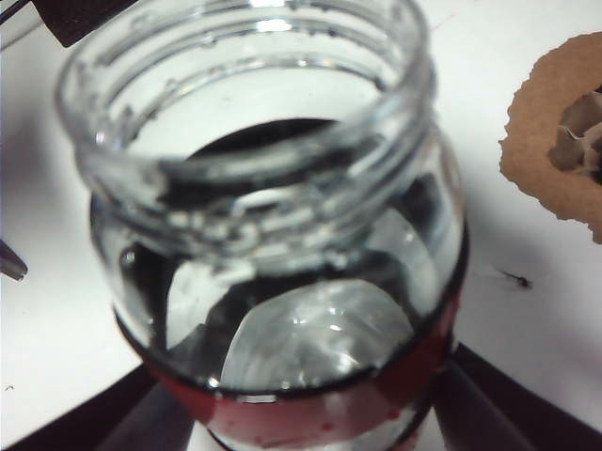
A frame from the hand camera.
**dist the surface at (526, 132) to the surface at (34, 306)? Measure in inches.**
9.9

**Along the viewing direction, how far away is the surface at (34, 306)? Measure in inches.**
8.7

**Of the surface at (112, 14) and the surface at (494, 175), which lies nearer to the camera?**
surface at (494, 175)

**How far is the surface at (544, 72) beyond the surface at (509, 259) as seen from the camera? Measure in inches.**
1.0

